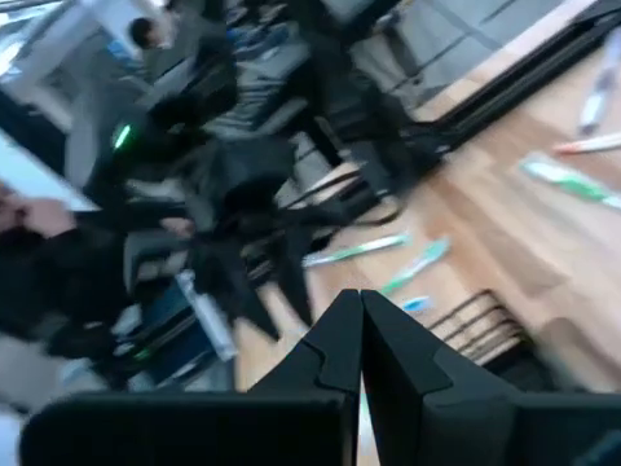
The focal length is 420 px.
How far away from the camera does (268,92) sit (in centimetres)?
105.2

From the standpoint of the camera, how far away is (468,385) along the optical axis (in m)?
0.060

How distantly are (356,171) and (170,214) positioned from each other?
0.311 meters

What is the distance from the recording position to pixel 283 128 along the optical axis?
3.237 feet

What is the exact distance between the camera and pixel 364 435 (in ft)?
1.354

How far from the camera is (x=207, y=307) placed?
25.22 inches

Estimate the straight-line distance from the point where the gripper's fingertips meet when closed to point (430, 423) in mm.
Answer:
53

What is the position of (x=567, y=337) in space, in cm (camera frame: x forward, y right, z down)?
(35.8, 22.3, 9.1)

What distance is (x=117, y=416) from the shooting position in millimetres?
35

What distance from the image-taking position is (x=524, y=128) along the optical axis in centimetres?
56.5

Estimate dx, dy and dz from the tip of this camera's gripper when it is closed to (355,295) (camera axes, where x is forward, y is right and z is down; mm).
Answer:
(-9, -3, -4)

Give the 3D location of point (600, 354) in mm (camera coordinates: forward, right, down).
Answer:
(334, 237, 99)

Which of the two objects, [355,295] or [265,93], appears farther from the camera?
[265,93]

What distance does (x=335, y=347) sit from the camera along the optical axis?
0.072 m

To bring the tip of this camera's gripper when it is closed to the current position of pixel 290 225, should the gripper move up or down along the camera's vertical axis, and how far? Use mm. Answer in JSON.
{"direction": "up", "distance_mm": 25}

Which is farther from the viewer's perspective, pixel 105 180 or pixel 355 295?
pixel 105 180

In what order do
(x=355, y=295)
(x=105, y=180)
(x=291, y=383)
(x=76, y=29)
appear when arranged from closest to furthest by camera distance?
(x=291, y=383) < (x=355, y=295) < (x=105, y=180) < (x=76, y=29)

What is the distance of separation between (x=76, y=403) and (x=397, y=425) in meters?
0.053

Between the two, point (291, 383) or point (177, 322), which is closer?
point (291, 383)

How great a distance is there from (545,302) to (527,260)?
0.181 ft

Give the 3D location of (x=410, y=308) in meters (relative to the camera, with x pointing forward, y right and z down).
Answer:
(0.476, 0.114, 0.086)

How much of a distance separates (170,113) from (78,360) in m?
0.589

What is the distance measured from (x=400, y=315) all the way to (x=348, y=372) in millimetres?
27

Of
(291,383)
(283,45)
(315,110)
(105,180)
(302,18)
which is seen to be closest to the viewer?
(291,383)

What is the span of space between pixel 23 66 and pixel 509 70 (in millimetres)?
5439

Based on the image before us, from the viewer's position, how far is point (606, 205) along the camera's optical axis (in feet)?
1.365

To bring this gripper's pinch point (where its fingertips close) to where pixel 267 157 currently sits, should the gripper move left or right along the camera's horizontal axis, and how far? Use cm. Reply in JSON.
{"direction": "left", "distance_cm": 4.4}
